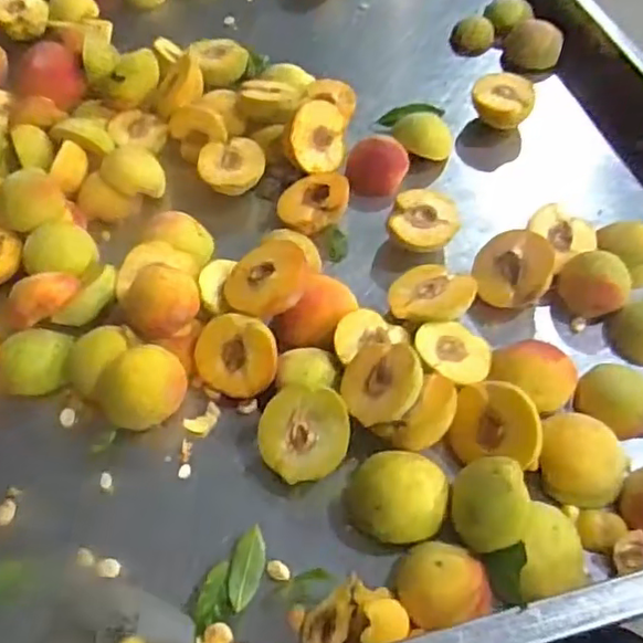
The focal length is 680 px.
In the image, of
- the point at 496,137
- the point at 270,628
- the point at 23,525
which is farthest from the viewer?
the point at 496,137

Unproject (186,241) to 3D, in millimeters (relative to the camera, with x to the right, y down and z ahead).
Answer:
(-115, -68, 573)

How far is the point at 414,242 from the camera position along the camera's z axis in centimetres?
57.9

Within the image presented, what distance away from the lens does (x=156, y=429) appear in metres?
0.491

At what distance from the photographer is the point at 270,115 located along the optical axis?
2.114 feet

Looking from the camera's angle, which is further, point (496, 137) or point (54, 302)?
point (496, 137)

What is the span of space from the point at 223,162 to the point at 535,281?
11.67 inches

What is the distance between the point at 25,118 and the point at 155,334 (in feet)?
0.905

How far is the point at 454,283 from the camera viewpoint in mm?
537

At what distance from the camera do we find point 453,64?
0.764 meters

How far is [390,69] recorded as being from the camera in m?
0.764

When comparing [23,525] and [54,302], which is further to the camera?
[54,302]

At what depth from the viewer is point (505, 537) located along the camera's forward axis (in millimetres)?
408

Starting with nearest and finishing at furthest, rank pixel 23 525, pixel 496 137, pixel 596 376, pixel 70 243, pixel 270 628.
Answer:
pixel 270 628 < pixel 23 525 < pixel 596 376 < pixel 70 243 < pixel 496 137

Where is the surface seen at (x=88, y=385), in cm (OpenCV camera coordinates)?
(-17.0, 4.6, 49.3)

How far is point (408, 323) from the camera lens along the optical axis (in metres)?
0.530

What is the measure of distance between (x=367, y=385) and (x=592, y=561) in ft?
0.613

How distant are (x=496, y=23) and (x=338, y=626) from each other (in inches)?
26.24

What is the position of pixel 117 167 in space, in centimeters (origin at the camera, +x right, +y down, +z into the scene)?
(-18.6, -14.0, 61.6)

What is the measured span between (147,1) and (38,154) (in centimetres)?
33.7

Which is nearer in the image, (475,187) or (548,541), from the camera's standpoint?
(548,541)

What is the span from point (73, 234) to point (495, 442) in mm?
376

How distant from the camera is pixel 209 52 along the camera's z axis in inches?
28.34
